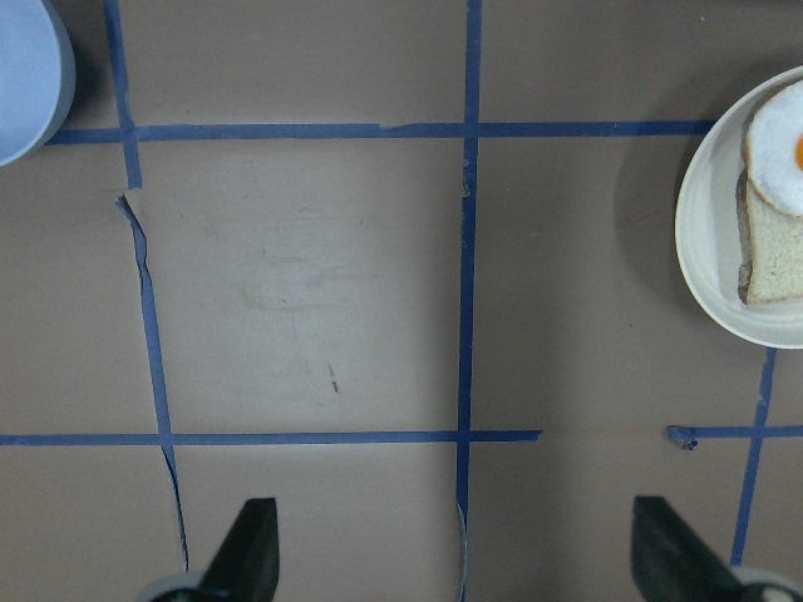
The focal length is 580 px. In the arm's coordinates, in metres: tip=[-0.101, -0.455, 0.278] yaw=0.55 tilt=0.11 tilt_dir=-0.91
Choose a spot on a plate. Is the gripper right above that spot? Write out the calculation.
Plate: at (707, 226)
Where the gripper would land: (418, 295)
Offset right in the picture ≈ 0.206 m
Offset up in the picture ≈ 0.049 m
Picture right, in the arm's axes = (cos(yaw), sin(yaw)) = (cos(0.55), sin(0.55)) = (0.853, 0.523)
Picture up, in the arm's axes = (-sin(yaw), cos(yaw)) = (-0.523, 0.853)
Move = offset right × picture right + offset up × picture up = 0.206 × (0.853, 0.523) + 0.049 × (-0.523, 0.853) = (0.150, 0.150) m
Goal = tip + move = (-0.101, -0.455) + (0.150, 0.150) = (0.049, -0.305) m
Length of the move = √(0.150² + 0.150²) = 0.212 m
Lined up (within 0.02 m)? 0.212 ≥ 0.02, so no
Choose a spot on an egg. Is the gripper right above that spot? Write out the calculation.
Egg: at (773, 141)
Where the gripper would land: (418, 295)
Offset right in the picture ≈ 0.234 m
Offset up in the picture ≈ 0.106 m
Picture right, in the arm's axes = (cos(yaw), sin(yaw)) = (cos(0.55), sin(0.55)) = (0.853, 0.523)
Picture up, in the arm's axes = (-sin(yaw), cos(yaw)) = (-0.523, 0.853)
Move = offset right × picture right + offset up × picture up = 0.234 × (0.853, 0.523) + 0.106 × (-0.523, 0.853) = (0.144, 0.213) m
Goal = tip + move = (-0.101, -0.455) + (0.144, 0.213) = (0.043, -0.242) m
Length of the move = √(0.144² + 0.213²) = 0.257 m
Lined up (within 0.02 m)? 0.257 ≥ 0.02, so no
